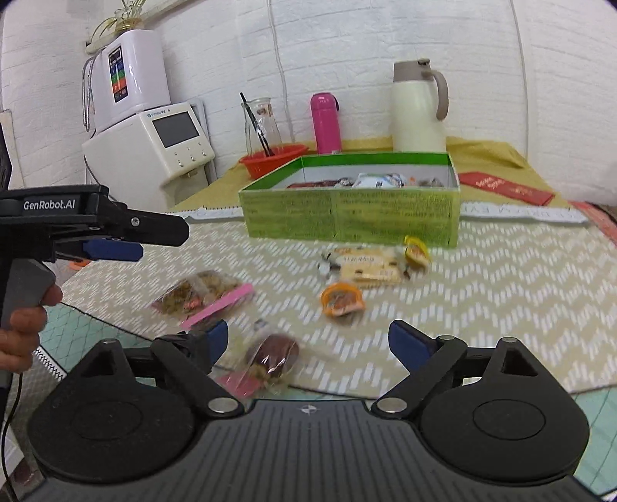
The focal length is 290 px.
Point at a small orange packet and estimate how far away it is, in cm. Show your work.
Position in the image: (341, 300)
Edge pixels: (321, 304), (361, 293)
Size in the image = √((361 − 321)² + (304 − 293)²) = 41 px
Physical size ≈ 3.6 cm
Depth = focal length × physical size / size in the image = 290 × 3.6 / 41 = 25.5 cm
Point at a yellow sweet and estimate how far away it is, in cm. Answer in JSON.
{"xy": [416, 250], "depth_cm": 28.1}
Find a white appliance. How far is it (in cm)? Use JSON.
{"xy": [154, 146], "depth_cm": 67.0}
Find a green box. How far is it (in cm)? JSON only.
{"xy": [347, 216], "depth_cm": 33.0}
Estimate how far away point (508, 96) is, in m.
0.529
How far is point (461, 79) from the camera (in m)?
0.561
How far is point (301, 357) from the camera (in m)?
0.206
